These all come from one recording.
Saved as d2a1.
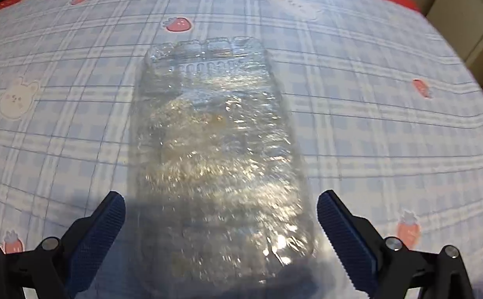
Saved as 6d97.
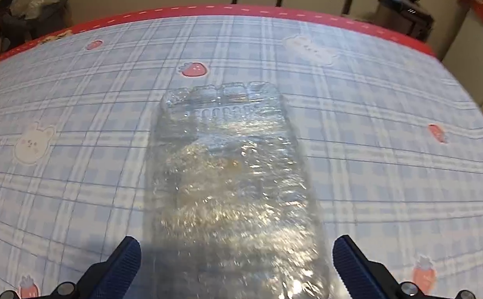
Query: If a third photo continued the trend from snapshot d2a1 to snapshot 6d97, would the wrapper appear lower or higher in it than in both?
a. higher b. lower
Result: b.
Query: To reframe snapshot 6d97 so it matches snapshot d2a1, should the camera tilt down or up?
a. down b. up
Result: a.
